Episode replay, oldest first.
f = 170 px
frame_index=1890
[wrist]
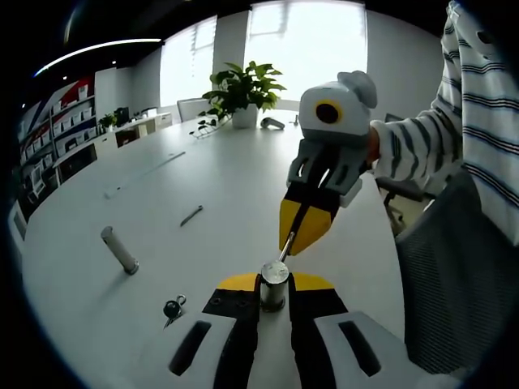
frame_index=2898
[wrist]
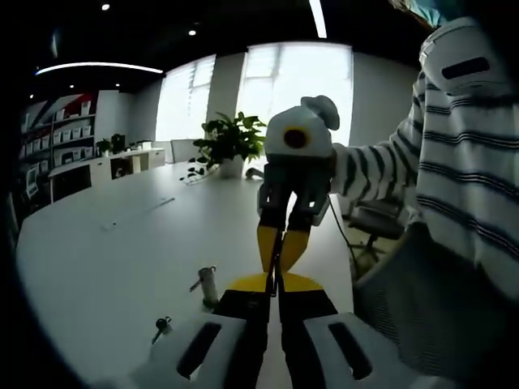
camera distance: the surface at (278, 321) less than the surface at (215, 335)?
Nope.

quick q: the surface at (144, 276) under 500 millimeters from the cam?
Yep.

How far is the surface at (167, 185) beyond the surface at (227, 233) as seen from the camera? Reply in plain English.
The difference in camera distance, the surface at (167, 185) minus the surface at (227, 233), is 275 millimeters.

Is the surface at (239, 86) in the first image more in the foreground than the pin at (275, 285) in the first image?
Nope.

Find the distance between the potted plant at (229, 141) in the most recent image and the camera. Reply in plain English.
The camera is separated from the potted plant at (229, 141) in the most recent image by 826 millimeters.

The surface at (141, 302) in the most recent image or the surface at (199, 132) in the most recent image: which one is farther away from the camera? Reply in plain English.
Of the pair the surface at (141, 302) in the most recent image and the surface at (199, 132) in the most recent image, the one farther out is the surface at (199, 132) in the most recent image.

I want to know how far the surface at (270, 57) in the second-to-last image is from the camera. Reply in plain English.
The surface at (270, 57) in the second-to-last image appears at a camera distance of 1899 millimeters.

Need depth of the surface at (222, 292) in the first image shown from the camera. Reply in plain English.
From where the picture was taken, the surface at (222, 292) in the first image shown is about 80 millimeters away.

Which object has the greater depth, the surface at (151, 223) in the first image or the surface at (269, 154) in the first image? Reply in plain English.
Given the surface at (151, 223) in the first image and the surface at (269, 154) in the first image, the farther one from the lens is the surface at (269, 154) in the first image.

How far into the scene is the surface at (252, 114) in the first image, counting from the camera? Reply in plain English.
The surface at (252, 114) in the first image appears at a camera distance of 778 millimeters.

